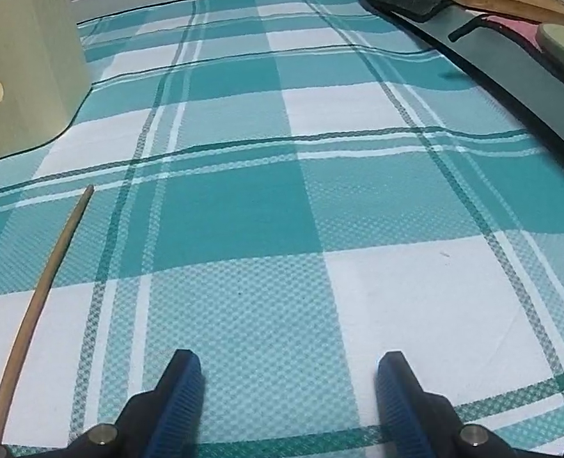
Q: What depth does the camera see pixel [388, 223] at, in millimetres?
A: Approx. 175 mm.
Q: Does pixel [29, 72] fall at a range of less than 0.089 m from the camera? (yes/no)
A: No.
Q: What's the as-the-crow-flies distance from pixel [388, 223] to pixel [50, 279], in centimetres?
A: Approx. 15.9 cm.
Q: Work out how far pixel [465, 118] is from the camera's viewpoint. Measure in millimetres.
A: Approx. 251 mm.
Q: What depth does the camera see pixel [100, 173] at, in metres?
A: Approx. 0.220 m.
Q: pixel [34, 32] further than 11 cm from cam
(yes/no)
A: Yes.
